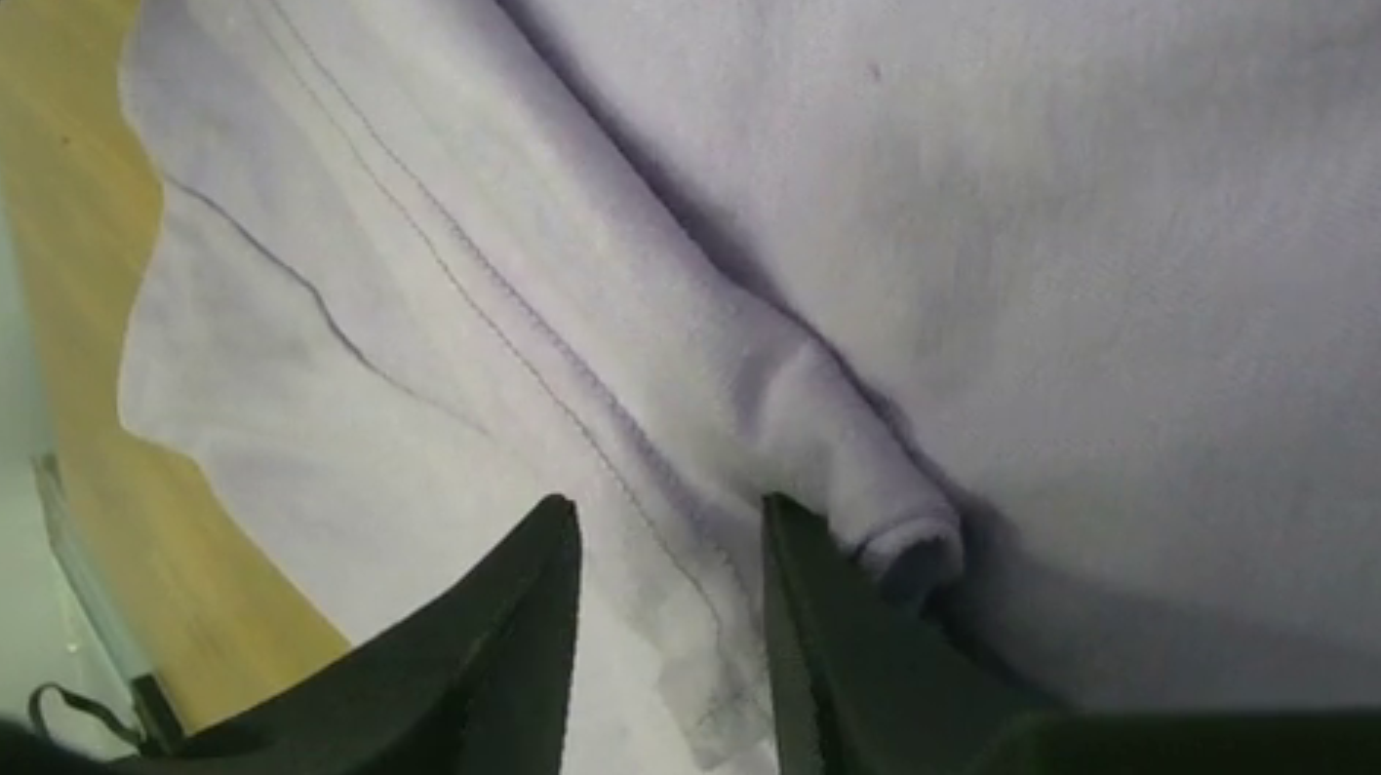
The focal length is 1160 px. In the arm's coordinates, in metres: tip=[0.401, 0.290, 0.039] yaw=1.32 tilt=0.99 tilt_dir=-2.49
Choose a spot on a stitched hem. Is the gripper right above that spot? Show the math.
Stitched hem: pixel (437, 273)
Spot straight below the gripper: (699, 505)
Gap right in the picture ≈ -0.065 m
Gap up in the picture ≈ 0.020 m
Picture right, in the arm's axes = (cos(yaw), sin(yaw)) = (cos(1.32), sin(1.32)) = (0.248, 0.969)
Picture up, in the arm's axes = (-sin(yaw), cos(yaw)) = (-0.969, 0.248)
Move = gap right × picture right + gap up × picture up = -0.065 × (0.248, 0.969) + 0.020 × (-0.969, 0.248) = (-0.036, -0.058) m
New position = tip + move = (0.401, 0.290) + (-0.036, -0.058) = (0.365, 0.232) m
Distance to move = √((-0.036)² + (-0.058)²) = 0.068 m
Lined up (within 0.02 m)? 0.068 ≥ 0.02, so no
